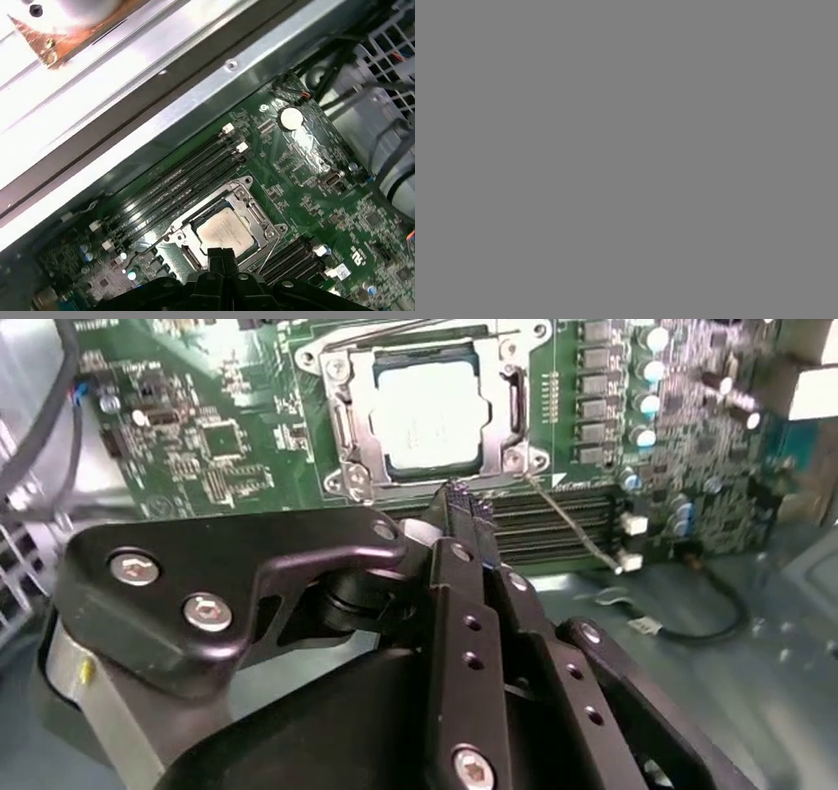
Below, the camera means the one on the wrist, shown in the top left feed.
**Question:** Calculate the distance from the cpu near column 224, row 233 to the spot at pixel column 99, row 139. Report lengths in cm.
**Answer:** ~17 cm

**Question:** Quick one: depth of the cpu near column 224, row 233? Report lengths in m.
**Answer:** It's 0.23 m away.

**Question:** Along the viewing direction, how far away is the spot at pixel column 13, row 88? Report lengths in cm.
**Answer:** Its depth is about 27 cm.

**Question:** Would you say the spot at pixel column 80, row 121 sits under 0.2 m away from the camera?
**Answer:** no

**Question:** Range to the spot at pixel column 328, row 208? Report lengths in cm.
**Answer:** Its depth is about 24 cm.

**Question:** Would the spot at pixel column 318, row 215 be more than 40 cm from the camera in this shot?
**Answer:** no

